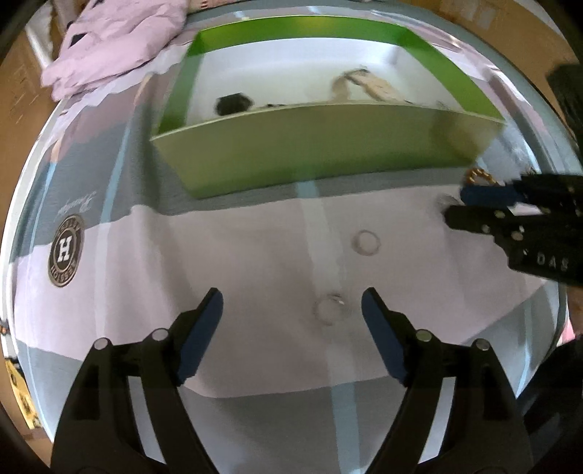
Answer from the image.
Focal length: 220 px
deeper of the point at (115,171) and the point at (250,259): The point at (115,171).
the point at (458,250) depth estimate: 14.4 centimetres.
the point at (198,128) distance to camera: 9.9 centimetres.
